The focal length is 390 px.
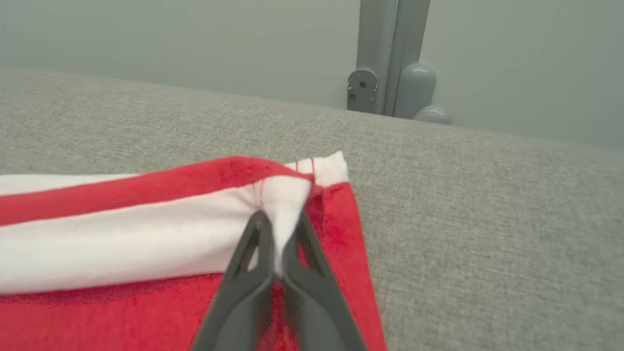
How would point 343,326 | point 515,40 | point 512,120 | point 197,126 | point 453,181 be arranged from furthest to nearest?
point 512,120 → point 515,40 → point 197,126 → point 453,181 → point 343,326

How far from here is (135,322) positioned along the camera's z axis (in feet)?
0.322

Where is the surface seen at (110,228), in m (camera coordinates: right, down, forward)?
(-0.064, 0.017, 0.117)

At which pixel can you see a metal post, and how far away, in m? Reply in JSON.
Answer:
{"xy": [405, 9], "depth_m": 0.422}

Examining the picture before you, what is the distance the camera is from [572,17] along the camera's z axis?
38.6cm

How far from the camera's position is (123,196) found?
128 millimetres

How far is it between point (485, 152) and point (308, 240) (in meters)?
0.104

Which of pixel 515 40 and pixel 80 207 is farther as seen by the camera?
pixel 515 40

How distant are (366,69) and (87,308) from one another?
0.417 metres

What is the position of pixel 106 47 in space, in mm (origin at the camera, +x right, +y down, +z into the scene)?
(-306, -192, 558)

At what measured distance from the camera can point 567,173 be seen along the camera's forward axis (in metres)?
0.155

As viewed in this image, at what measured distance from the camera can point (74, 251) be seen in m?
0.109

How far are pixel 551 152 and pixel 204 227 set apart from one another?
5.47 inches

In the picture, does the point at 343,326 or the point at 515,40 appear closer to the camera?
the point at 343,326

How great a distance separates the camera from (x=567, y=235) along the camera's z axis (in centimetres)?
12.9

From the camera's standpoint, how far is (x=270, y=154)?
0.161 meters

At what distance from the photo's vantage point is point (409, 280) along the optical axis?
114mm

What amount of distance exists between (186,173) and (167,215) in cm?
2.1
